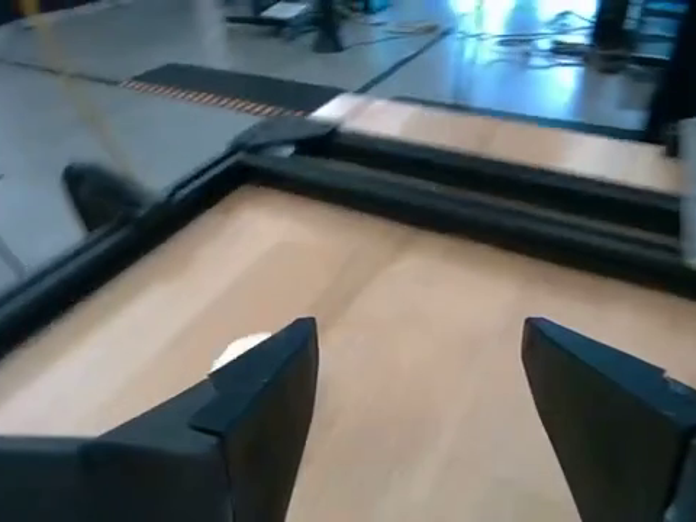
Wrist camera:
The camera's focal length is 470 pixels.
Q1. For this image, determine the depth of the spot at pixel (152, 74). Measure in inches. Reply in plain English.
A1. Measured from the camera, the spot at pixel (152, 74) is 126.0 inches away.

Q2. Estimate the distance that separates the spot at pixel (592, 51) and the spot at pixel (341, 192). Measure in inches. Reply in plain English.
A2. Taking depth into account, the spot at pixel (592, 51) and the spot at pixel (341, 192) are 131.0 inches apart.

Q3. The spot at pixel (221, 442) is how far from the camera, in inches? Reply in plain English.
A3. Judging by eye, the spot at pixel (221, 442) is 2.3 inches from the camera.

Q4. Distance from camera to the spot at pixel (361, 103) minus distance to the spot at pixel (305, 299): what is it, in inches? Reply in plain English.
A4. Relative to the spot at pixel (305, 299), the spot at pixel (361, 103) is further back by 6.9 inches.

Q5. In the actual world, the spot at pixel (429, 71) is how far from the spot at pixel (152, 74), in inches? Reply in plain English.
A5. The actual distance between the spot at pixel (429, 71) and the spot at pixel (152, 74) is close to 71.8 inches.

